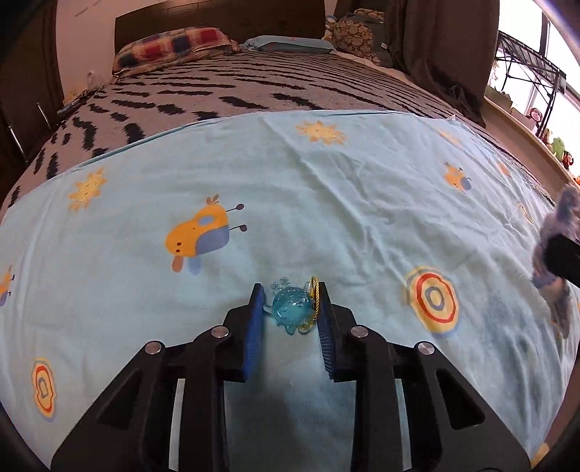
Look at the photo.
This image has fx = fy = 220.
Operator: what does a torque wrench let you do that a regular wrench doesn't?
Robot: it lets you tighten a bolt to a specific torque so you don't over- or under-tighten it.
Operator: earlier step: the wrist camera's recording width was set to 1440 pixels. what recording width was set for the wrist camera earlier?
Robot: it was set to 1440 pixels.
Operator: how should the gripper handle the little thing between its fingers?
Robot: squeeze it gently and lift slowly, since it's small and could slip or get damaged.
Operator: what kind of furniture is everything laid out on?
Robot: a bed
Operator: Judge whether the light-blue sheet seen at x=362, y=203 lies more than 9 centimeters away from the camera.
Robot: yes
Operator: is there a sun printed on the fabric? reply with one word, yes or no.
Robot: yes
